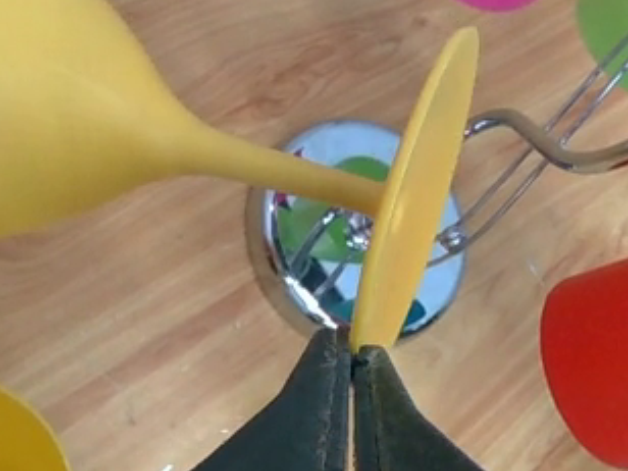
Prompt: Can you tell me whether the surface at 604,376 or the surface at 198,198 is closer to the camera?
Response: surface at 604,376

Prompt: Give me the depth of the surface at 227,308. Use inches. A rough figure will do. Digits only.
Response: 18

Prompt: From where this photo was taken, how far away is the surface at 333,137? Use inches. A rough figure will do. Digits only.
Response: 19

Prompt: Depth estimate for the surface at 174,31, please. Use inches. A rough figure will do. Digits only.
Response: 19

